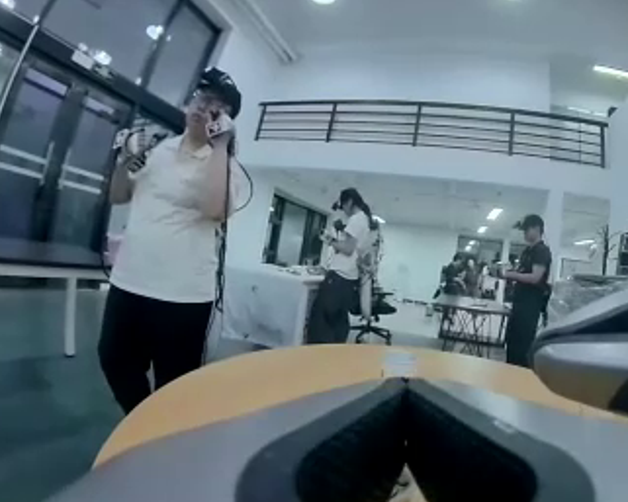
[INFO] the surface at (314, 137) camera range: 4.6 m
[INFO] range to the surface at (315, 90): 4.6 m
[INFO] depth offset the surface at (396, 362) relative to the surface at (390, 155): -3.4 m
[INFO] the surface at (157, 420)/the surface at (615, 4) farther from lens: the surface at (615, 4)
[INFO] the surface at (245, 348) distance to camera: 2.4 m
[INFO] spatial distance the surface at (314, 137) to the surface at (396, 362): 4.5 m
